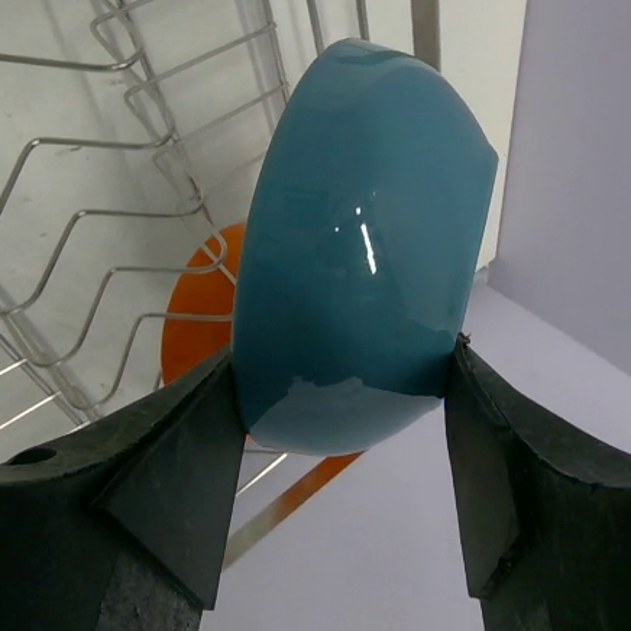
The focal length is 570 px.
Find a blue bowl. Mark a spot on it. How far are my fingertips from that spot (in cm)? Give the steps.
Where the fingertips would meet: pixel (345, 351), depth ≈ 14.9 cm
Blue bowl: pixel (375, 188), depth ≈ 11.3 cm
Forward = object depth − fingertip depth = 11.3 − 14.9 = -3.6 cm
Right of the fingertips ≈ 0.7 cm
Down from the fingertips ≈ -3.7 cm
Total distance = √(forward² + right² + down²) = √((-3.6)² + 0.7² + (-3.7)²) = 5.2 cm
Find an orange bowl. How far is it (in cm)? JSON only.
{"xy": [201, 294], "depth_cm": 25.2}
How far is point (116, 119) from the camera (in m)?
0.256
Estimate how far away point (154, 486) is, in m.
0.083
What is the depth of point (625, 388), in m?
0.511
